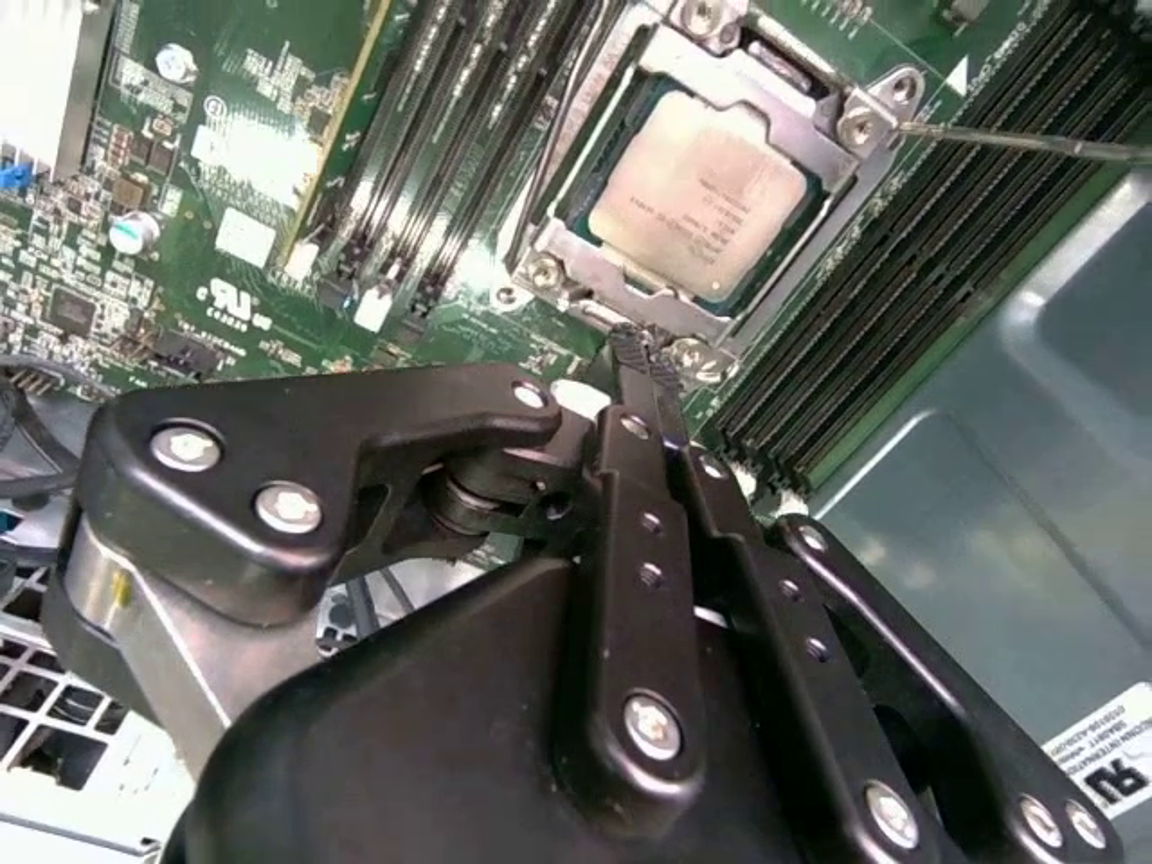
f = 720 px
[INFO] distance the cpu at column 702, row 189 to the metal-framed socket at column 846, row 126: 3.6 cm
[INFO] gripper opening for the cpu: 4.3 cm
